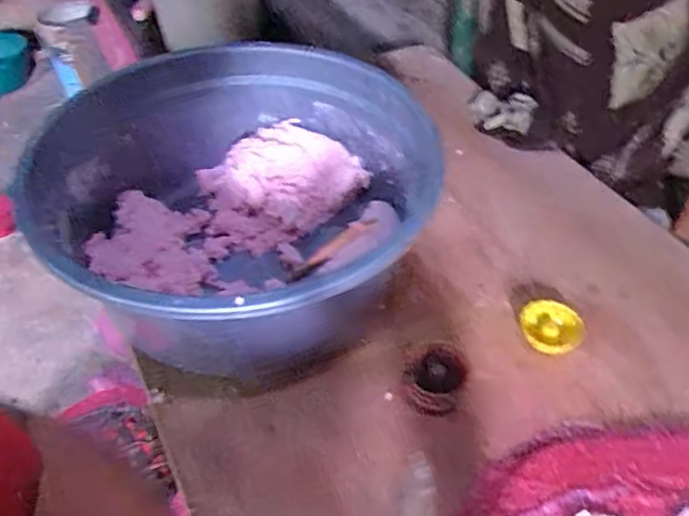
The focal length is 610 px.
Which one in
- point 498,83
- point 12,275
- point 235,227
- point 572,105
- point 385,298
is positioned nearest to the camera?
point 385,298

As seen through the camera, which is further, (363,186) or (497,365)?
(363,186)

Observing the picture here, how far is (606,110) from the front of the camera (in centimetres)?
81.7

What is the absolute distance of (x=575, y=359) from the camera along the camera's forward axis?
0.628m

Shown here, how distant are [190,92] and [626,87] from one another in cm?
56.0

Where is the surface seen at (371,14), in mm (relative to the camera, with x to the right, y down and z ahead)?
(68, -624, 1559)

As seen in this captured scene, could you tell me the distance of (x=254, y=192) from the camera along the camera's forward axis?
2.532 feet

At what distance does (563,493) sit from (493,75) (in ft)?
2.346

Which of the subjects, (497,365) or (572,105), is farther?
(572,105)

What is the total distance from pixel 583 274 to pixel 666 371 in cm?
14.9

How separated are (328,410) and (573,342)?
266 millimetres

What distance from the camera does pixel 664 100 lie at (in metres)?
0.739

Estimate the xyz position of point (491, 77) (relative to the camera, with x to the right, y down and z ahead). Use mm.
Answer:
(247, -305, 1025)

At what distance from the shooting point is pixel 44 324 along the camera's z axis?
1838 mm

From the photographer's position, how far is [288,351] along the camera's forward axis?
2.040ft

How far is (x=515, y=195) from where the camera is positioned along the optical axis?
83.8 cm

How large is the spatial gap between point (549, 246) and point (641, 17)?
291 mm

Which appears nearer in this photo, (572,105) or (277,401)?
(277,401)

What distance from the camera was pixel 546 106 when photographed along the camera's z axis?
0.930 m

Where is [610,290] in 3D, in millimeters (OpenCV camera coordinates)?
(312, 38, 716)

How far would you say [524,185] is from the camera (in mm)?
854

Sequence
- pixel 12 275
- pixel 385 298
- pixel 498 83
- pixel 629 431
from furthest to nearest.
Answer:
1. pixel 12 275
2. pixel 498 83
3. pixel 385 298
4. pixel 629 431

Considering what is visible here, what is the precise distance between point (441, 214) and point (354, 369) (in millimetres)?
271
